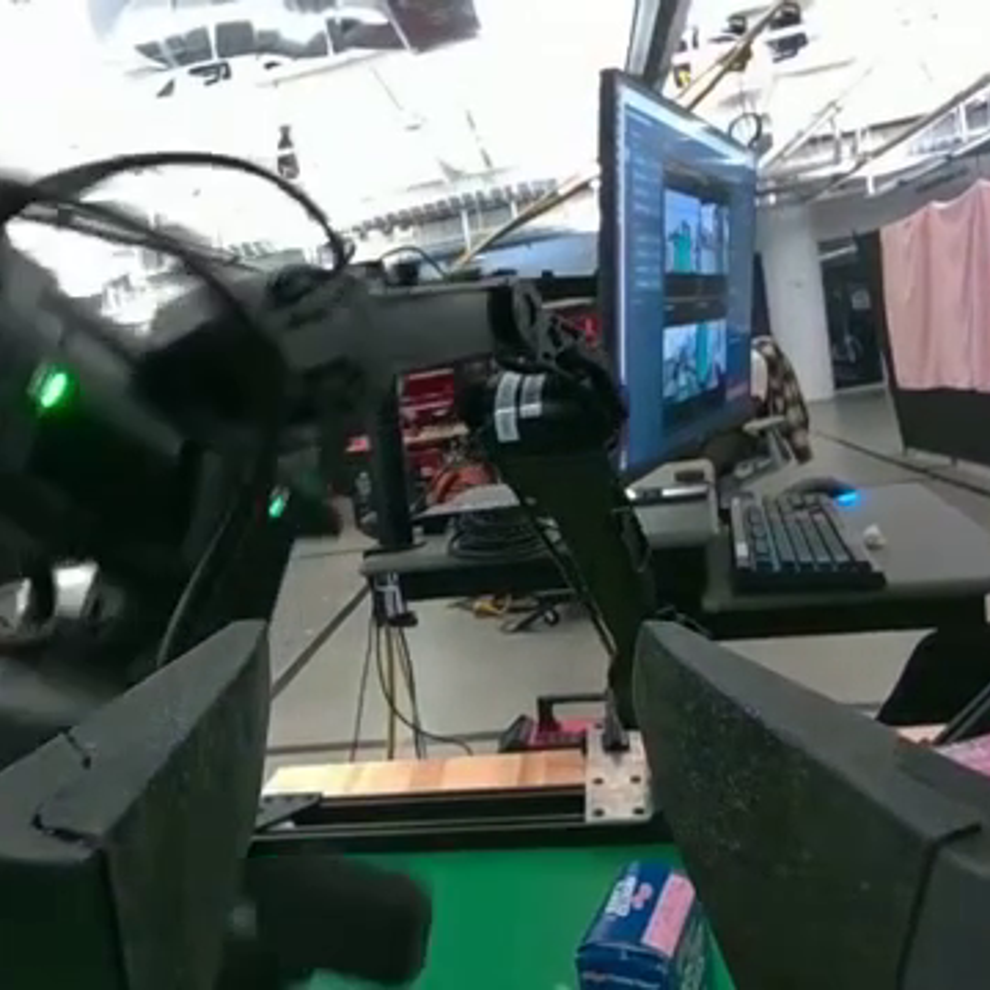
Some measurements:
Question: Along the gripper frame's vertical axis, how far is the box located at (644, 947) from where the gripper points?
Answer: Down: 0.248 meters

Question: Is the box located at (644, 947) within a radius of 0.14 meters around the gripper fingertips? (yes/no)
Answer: No

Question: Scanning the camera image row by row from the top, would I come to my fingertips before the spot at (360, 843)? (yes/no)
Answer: Yes

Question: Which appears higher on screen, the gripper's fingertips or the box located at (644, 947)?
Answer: The gripper's fingertips

